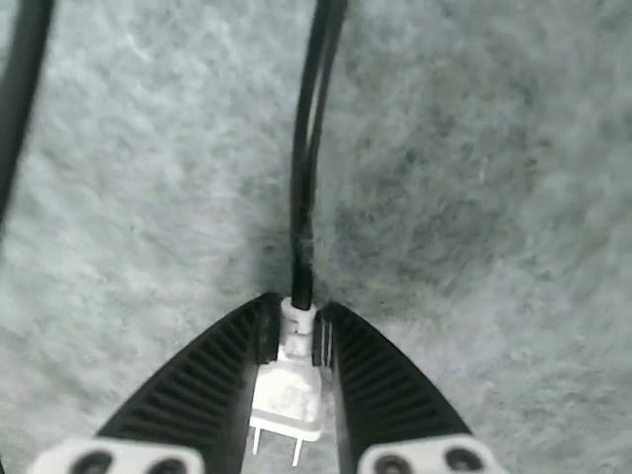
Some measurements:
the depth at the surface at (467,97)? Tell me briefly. It's 8.7 centimetres away.
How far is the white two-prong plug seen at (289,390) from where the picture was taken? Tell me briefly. It's about 11.7 centimetres away.
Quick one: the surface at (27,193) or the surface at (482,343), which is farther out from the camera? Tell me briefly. The surface at (482,343) is the farther one.
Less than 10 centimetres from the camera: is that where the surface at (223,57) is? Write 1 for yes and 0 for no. 1
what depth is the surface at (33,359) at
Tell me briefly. Estimated at 12.5 centimetres.
